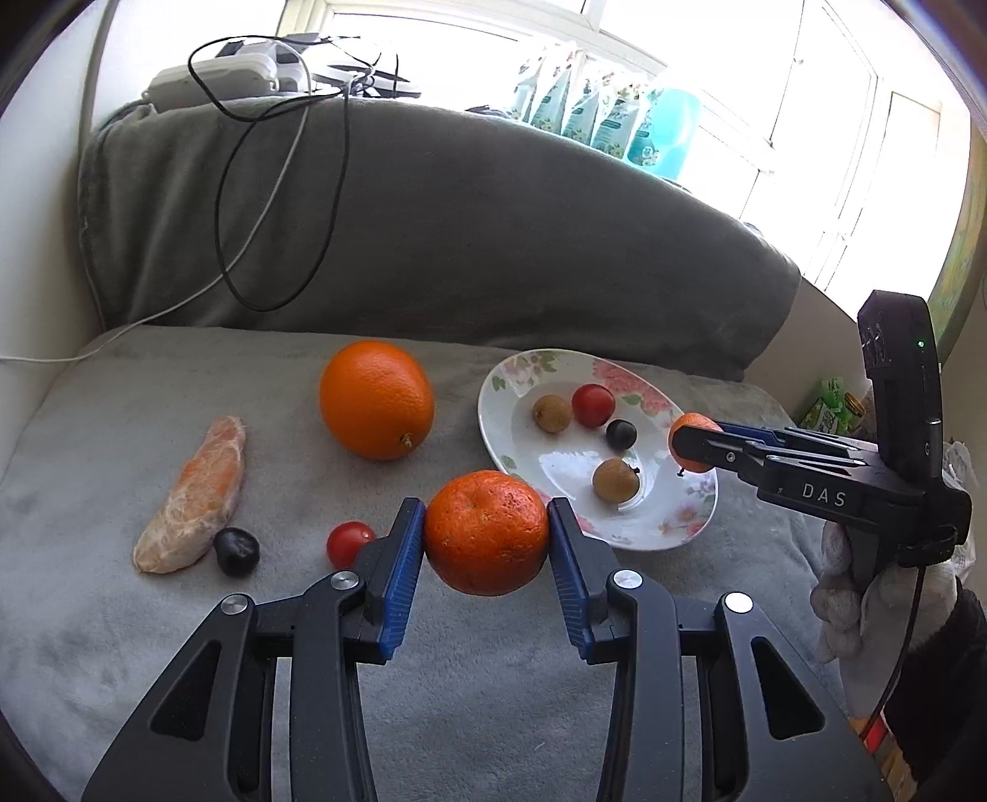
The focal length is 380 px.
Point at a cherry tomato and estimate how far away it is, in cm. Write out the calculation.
Pixel: (594, 405)
Edge pixels: (575, 390), (608, 418)
Apparent size = sqrt((608 - 575)^2 + (418 - 390)^2) = 43 px
True size: about 3.2 cm
Distance from the camera = focal length * true size / apparent size = 380 * 3.2 / 43 = 28.3 cm
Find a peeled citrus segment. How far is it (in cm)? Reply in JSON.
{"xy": [179, 533], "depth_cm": 12.5}
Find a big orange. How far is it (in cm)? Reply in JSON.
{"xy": [485, 522], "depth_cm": 10.1}
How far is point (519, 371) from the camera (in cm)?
27.1
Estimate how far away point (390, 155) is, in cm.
22.2
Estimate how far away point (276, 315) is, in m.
0.287
